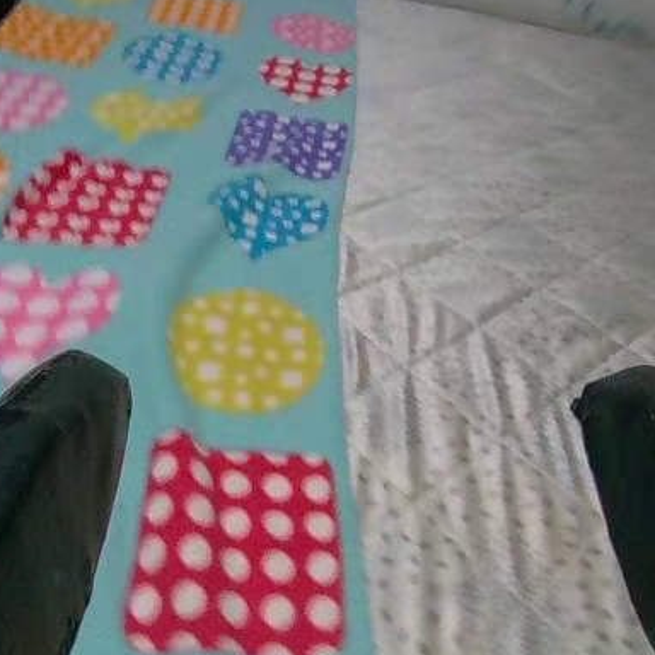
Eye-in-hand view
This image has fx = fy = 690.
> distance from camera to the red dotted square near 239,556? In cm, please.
43.3
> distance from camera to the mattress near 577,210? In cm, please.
80.8
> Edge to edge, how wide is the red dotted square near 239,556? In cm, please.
12.8
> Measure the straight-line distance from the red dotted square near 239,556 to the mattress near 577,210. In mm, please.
600
